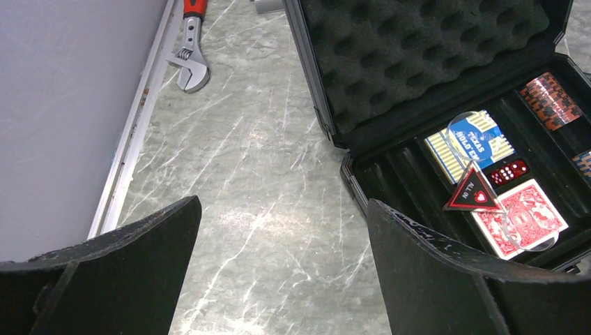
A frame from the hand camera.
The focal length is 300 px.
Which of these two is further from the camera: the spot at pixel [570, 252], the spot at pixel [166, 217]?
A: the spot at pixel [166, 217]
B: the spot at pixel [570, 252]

B

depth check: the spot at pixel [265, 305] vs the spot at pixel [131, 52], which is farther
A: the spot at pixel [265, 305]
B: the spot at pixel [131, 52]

B

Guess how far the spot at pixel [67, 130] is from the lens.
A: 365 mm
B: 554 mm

A

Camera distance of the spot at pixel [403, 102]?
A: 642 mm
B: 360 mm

B

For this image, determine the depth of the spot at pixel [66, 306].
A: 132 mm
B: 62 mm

B

